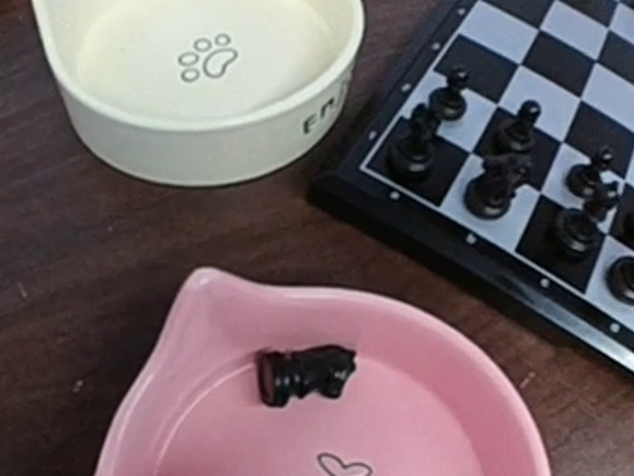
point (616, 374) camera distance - 22.1 centimeters
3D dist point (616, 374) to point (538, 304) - 4.8 centimeters
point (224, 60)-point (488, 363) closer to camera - point (488, 363)
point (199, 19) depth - 27.1 centimeters
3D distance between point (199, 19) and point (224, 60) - 2.9 centimeters
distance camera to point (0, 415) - 19.1 centimeters
